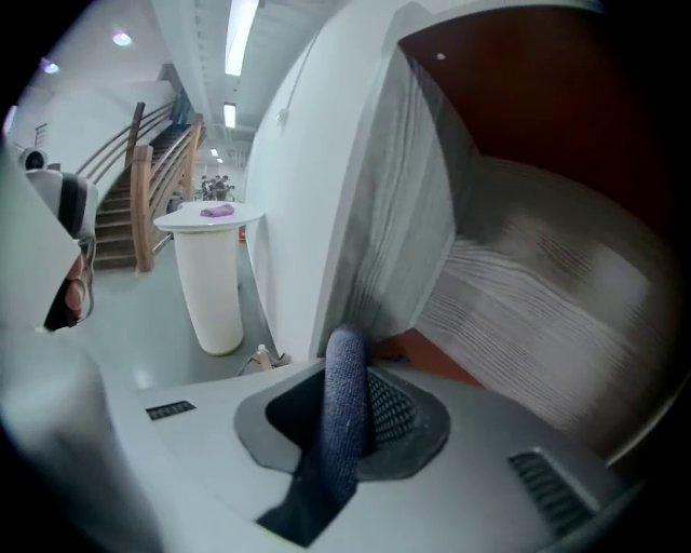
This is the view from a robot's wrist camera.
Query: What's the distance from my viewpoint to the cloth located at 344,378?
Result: 0.080 metres
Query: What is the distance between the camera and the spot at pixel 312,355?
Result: 0.114 metres
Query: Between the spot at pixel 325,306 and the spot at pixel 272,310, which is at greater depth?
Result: the spot at pixel 272,310
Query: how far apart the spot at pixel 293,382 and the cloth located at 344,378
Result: 0.027 metres
